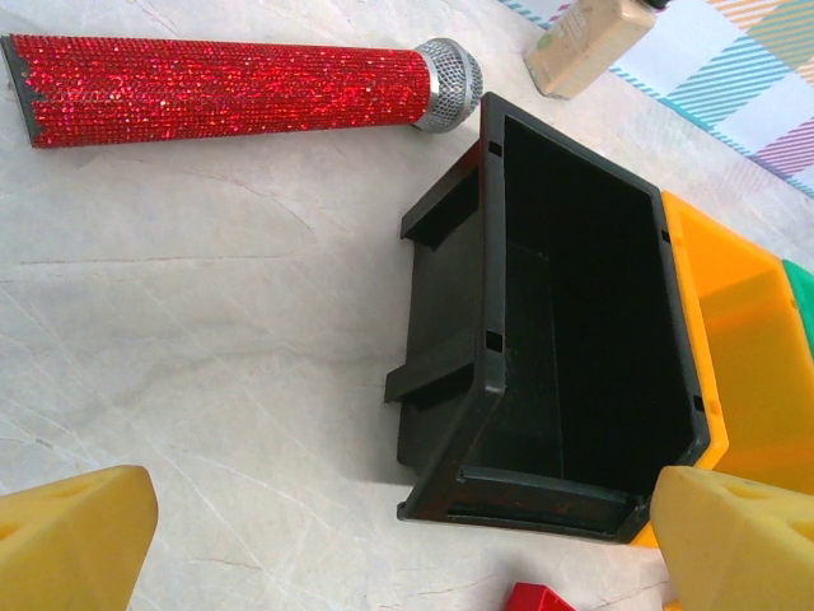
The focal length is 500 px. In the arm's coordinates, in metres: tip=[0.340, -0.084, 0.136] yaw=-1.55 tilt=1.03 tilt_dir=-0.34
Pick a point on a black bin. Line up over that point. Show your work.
Black bin: at (560, 320)
Going straight down, the gripper lands at: (242, 531)
Offset right in the image ≈ 0.169 m
Offset up in the image ≈ 0.119 m
Image right, in the arm's axes = (cos(yaw), sin(yaw)) = (cos(-1.55), sin(-1.55)) = (0.021, -1.000)
Image up, in the arm's axes = (-sin(yaw), cos(yaw)) = (1.000, 0.021)
Move = offset right × image right + offset up × image up = 0.169 × (0.021, -1.000) + 0.119 × (1.000, 0.021) = (0.123, -0.167) m
Goal = tip + move = (0.340, -0.084) + (0.123, -0.167) = (0.463, -0.251) m
Distance to move = √(0.123² + (-0.167)²) = 0.207 m
Lined up to begin with (within 0.02 m)? 0.207 ≥ 0.02, so no
